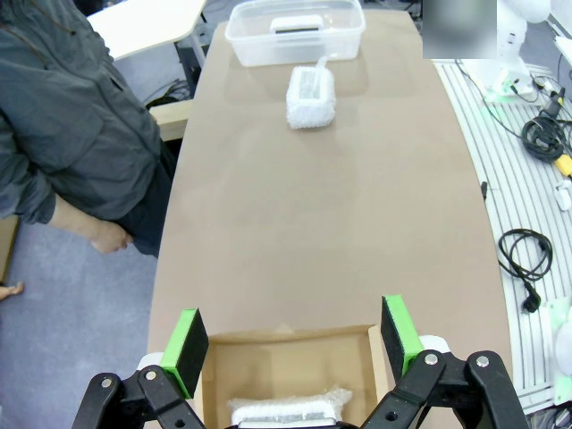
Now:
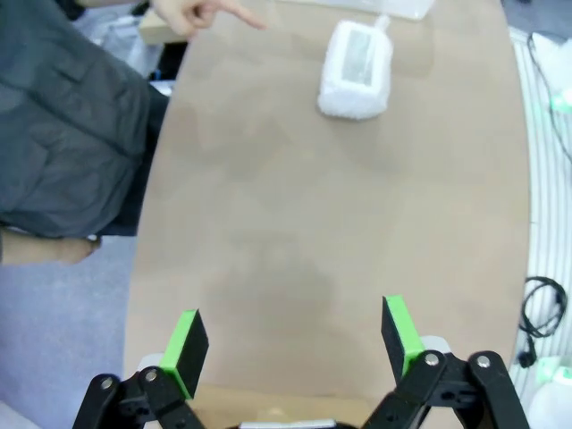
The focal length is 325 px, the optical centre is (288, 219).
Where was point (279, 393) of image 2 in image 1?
[290, 340]
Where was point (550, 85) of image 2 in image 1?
[479, 86]
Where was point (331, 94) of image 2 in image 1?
[294, 111]
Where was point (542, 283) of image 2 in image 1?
[521, 235]
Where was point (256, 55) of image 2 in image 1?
[240, 104]
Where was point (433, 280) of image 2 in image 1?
[402, 222]
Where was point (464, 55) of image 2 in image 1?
[391, 74]
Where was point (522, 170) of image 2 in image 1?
[456, 135]
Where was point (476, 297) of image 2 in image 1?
[445, 230]
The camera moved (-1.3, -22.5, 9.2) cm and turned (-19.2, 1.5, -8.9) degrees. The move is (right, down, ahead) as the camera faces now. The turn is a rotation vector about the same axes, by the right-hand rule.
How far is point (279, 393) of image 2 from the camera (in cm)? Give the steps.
In image 1: (290, 340)
Lens distortion: too large to triangulate
Depth by eye ≈ 40.7 cm
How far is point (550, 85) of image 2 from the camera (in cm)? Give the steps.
In image 1: (479, 86)
Lens distortion: too large to triangulate
Depth by eye ≈ 57.2 cm
